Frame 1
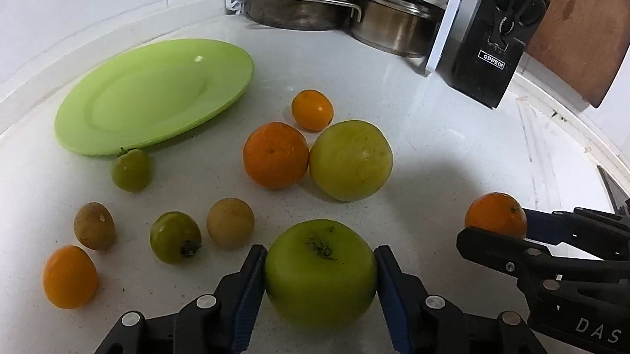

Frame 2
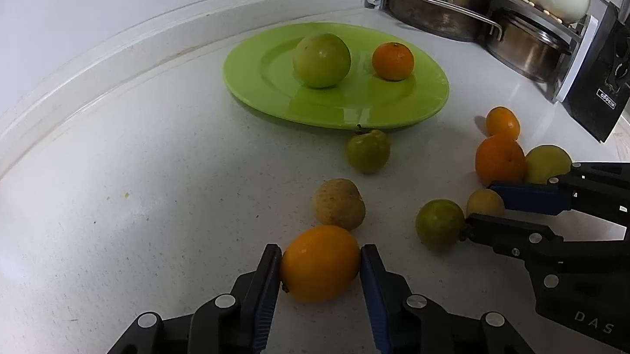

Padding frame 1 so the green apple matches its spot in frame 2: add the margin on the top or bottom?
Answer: bottom
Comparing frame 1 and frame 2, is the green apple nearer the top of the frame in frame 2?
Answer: yes
